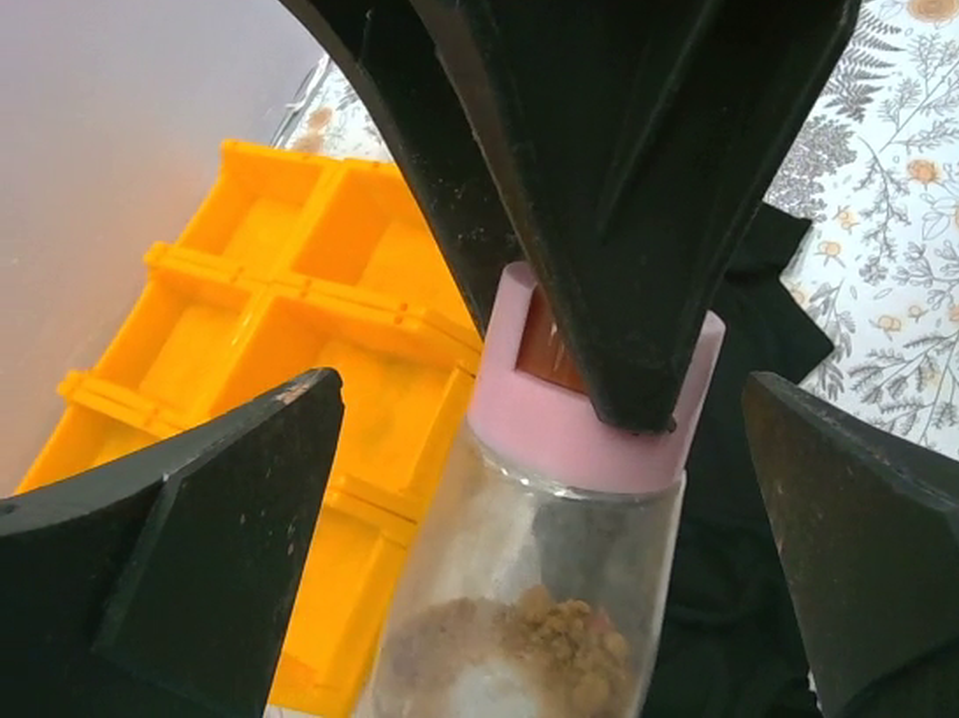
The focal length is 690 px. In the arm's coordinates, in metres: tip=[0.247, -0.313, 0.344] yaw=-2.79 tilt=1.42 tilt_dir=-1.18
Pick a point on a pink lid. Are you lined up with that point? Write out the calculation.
Pink lid: pixel (545, 427)
Spot straight below the gripper: (541, 386)
Error right in the image ≈ 0.006 m
Error up in the image ≈ -0.017 m
Image right, in the arm's axes = (cos(yaw), sin(yaw)) = (cos(-2.79), sin(-2.79)) = (-0.939, -0.344)
Image up, in the arm's axes = (-sin(yaw), cos(yaw)) = (0.344, -0.939)
Move = error right × image right + error up × image up = 0.006 × (-0.939, -0.344) + (-0.017) × (0.344, -0.939) = (-0.011, 0.014) m
Target = tip + move = (0.247, -0.313) + (-0.011, 0.014) = (0.236, -0.299) m
Distance to move = √((-0.011)² + 0.014²) = 0.018 m
Lined up (within 0.02 m)? 0.018 < 0.02, so yes
